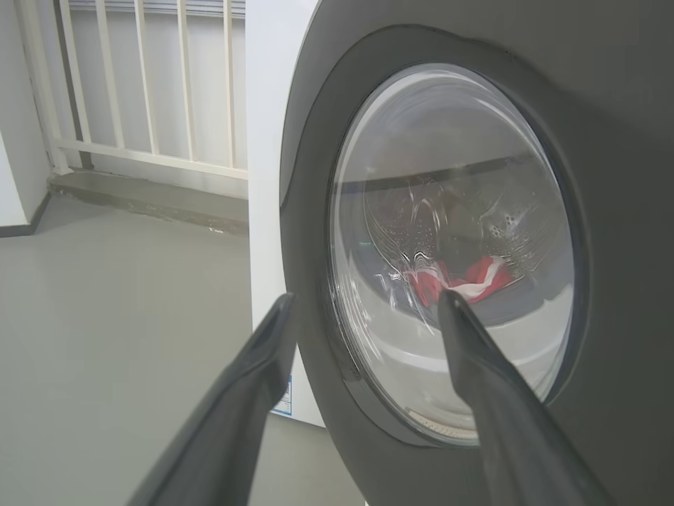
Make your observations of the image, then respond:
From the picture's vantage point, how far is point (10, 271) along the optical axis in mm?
1183

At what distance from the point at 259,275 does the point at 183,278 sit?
0.769 meters

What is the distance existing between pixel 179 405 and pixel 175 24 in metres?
1.400

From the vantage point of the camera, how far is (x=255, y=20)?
0.420 metres

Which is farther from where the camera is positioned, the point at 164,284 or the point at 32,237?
the point at 32,237

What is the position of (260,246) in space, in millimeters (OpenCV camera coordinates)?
(-113, -9, 527)

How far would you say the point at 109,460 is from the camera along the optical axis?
60.3 cm

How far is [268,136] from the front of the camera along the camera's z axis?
45.4cm

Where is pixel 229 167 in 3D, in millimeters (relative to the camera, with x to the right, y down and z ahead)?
(-474, -379, 1596)

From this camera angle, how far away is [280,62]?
42.7cm

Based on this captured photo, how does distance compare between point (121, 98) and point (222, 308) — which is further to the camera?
point (121, 98)

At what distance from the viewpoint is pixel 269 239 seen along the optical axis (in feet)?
1.693

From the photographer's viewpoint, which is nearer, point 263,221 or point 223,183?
point 263,221

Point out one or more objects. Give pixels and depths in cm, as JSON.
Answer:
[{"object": "white railing", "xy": [146, 86], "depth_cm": 150.1}]

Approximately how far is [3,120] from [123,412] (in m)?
1.276

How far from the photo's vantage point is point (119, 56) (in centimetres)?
149.0

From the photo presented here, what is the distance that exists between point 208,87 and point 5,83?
721 millimetres

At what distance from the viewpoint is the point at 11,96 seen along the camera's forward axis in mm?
1380
